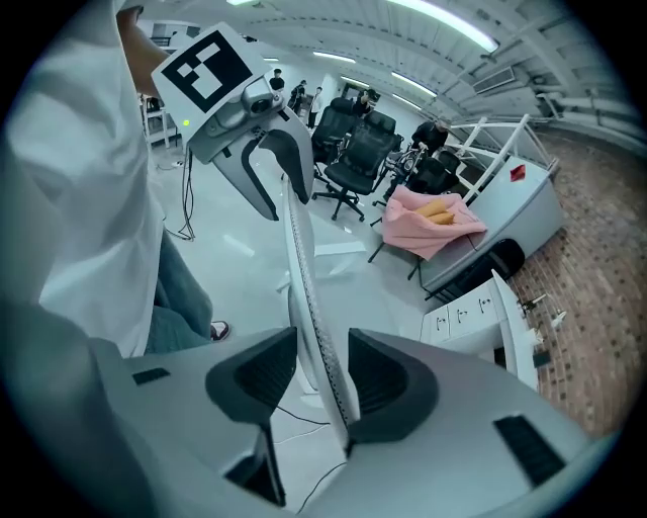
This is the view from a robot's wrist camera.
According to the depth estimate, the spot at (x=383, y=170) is 1.6m from the camera.
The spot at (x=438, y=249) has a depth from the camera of 1.2m.
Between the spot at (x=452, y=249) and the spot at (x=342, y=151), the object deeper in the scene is the spot at (x=342, y=151).
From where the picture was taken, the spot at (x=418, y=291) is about 1.4m away.
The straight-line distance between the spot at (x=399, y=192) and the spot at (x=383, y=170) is 0.5m.
